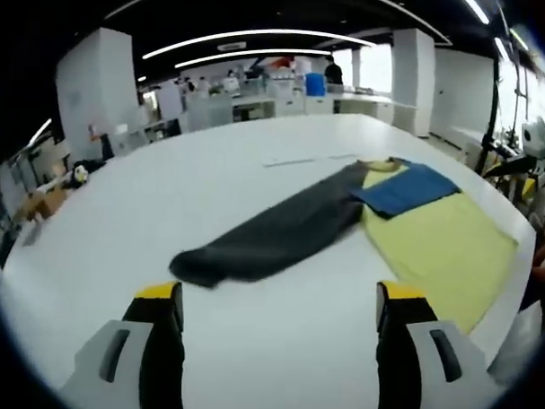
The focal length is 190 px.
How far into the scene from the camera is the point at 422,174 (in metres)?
0.369

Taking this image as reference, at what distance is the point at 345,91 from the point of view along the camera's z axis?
333.3 centimetres

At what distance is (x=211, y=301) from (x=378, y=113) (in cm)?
315.9

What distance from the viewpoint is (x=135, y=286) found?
20.0cm

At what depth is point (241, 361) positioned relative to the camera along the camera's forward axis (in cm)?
13.3

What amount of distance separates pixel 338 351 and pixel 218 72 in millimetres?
7157

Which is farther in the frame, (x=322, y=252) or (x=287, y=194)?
(x=287, y=194)

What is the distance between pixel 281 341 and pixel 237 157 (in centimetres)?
47.5

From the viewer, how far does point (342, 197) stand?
31.7 centimetres

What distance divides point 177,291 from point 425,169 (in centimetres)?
57.0

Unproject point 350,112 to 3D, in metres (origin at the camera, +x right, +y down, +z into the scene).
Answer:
(1.397, -1.660, 2.949)

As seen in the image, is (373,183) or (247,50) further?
(247,50)

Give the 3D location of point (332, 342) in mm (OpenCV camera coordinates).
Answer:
(57, 133, 142)

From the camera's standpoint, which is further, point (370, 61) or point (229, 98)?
point (370, 61)

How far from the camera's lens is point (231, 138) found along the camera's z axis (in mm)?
696

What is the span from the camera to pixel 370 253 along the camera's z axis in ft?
0.736

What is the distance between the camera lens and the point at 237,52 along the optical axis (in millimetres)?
4922
